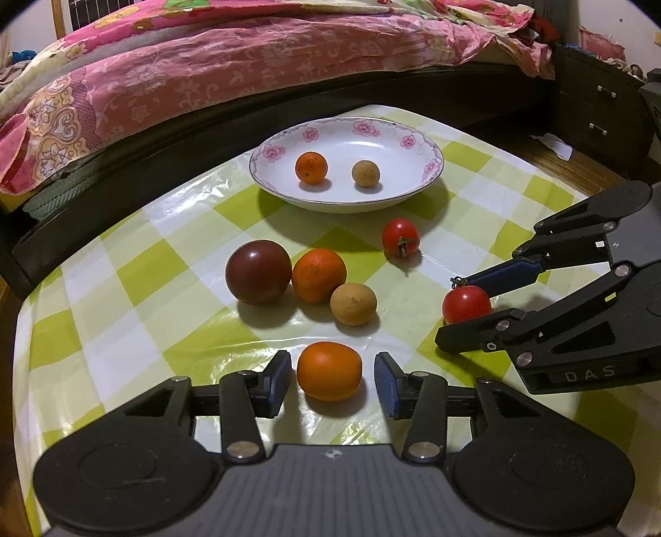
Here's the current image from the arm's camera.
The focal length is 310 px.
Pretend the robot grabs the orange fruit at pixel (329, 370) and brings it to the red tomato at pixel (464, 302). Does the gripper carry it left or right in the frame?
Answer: Right.
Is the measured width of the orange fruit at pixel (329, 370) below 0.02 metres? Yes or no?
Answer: No.
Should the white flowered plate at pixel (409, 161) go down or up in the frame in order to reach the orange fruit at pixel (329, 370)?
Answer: Down.
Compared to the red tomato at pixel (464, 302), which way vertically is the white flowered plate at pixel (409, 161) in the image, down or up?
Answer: Up.
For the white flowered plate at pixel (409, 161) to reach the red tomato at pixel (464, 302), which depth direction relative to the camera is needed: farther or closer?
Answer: Closer.
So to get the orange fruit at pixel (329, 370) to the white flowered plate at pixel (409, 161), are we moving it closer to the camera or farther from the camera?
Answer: Farther.
